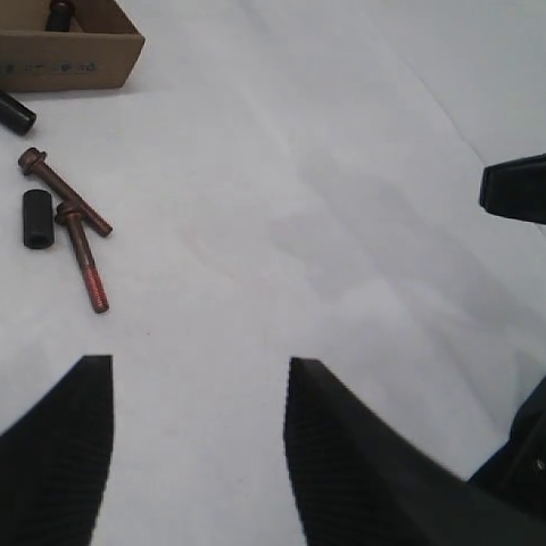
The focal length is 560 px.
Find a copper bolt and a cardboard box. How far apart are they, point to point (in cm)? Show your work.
Copper bolt: at (31, 162), depth ≈ 35.7 cm
Cardboard box: at (10, 54), depth ≈ 36.6 cm
Difference in the image plane ≈ 7.3 cm
Depth difference = 36.6 - 35.7 = 0.9 cm
Total distance = √(difference in the image plane² + depth difference²) = √(7.3² + 0.9²) = 7.4 cm
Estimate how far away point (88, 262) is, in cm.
34.1
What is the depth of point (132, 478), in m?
0.292
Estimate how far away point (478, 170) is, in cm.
72.0
